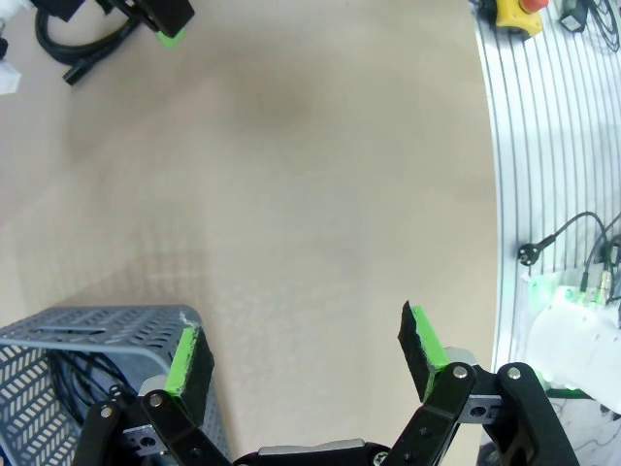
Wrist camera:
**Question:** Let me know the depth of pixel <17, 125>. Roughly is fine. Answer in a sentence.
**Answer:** Pixel <17, 125> sits 281mm from the camera.

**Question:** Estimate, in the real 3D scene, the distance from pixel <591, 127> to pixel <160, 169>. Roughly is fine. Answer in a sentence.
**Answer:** The straight-line distance between pixel <591, 127> and pixel <160, 169> is 707mm.

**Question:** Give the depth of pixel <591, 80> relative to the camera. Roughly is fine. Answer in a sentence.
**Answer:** The picture puts pixel <591, 80> at a depth of 478mm.

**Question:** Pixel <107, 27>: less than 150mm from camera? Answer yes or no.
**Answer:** No

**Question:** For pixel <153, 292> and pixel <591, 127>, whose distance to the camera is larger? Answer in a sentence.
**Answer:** Measured from the camera, the farther of pixel <153, 292> and pixel <591, 127> is pixel <591, 127>.

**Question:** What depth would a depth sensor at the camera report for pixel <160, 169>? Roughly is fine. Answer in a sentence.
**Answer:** Along the camera's viewing axis, pixel <160, 169> is 305mm out.

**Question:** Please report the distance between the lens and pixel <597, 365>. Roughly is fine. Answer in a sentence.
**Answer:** Pixel <597, 365> has a depth from the camera of 356mm.

